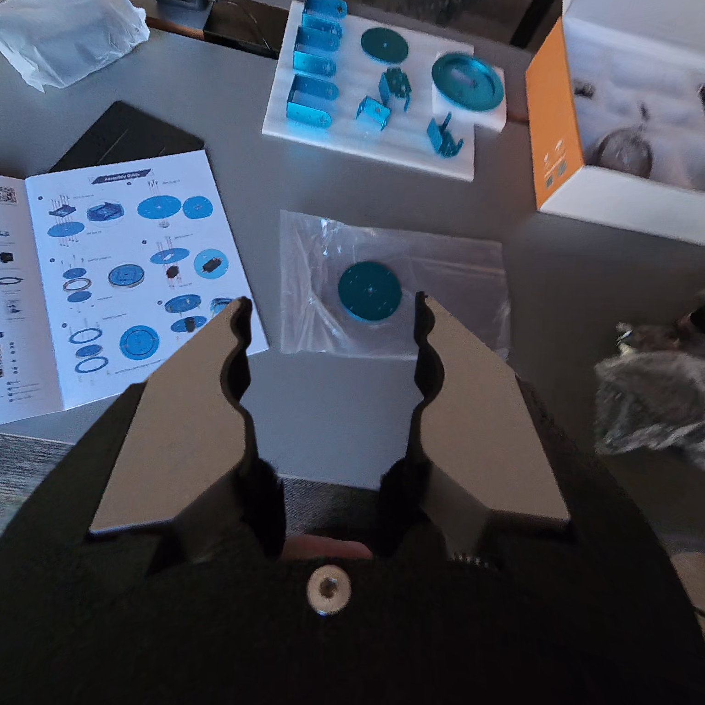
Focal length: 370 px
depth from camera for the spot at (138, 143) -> 45.5 centimetres.
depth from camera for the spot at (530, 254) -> 52.5 centimetres.
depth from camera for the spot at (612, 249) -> 55.5 centimetres.
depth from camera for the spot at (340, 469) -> 40.3 centimetres.
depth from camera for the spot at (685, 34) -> 58.6 centimetres.
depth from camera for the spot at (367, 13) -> 59.8 centimetres.
